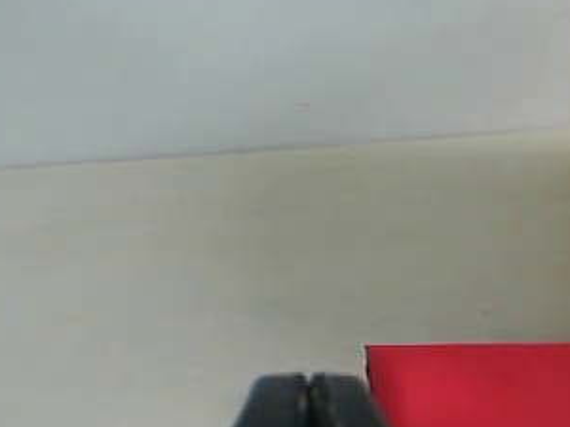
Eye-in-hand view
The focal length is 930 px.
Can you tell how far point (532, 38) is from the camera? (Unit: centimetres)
The camera is 64.1 centimetres from point (532, 38).
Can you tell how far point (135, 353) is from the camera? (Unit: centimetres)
The camera is 48.0 centimetres from point (135, 353).
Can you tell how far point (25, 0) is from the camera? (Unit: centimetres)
The camera is 63.7 centimetres from point (25, 0).
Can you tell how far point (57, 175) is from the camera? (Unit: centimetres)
The camera is 68.3 centimetres from point (57, 175).
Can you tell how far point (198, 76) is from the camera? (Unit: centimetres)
The camera is 66.1 centimetres from point (198, 76).
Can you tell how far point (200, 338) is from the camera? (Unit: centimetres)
The camera is 48.6 centimetres from point (200, 338).
